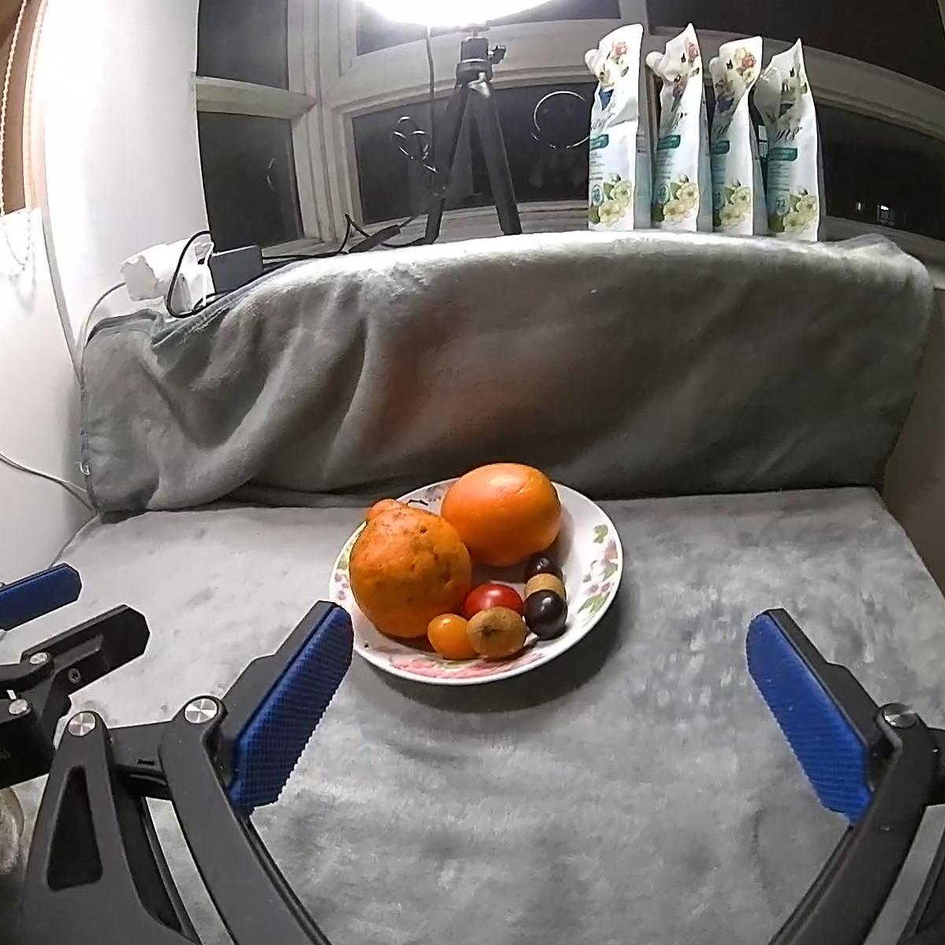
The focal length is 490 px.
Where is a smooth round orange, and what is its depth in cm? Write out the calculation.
Pixel: (503, 512)
Edge pixels: (476, 468), (534, 555)
Apparent span = √((534 - 476)² + (555 - 468)²) = 105 px
Physical span ≈ 6.4 cm
Depth = focal length · physical span / apparent span = 490 · 6.4 / 105 = 29.9 cm
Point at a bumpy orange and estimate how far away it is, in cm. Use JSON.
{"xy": [410, 571], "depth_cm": 23.7}
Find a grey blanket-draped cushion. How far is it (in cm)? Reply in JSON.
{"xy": [503, 360], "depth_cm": 32.6}
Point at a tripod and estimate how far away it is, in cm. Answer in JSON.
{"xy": [491, 144], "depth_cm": 33.6}
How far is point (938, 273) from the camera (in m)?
0.28
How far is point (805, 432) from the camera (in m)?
0.34
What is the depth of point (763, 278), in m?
0.28
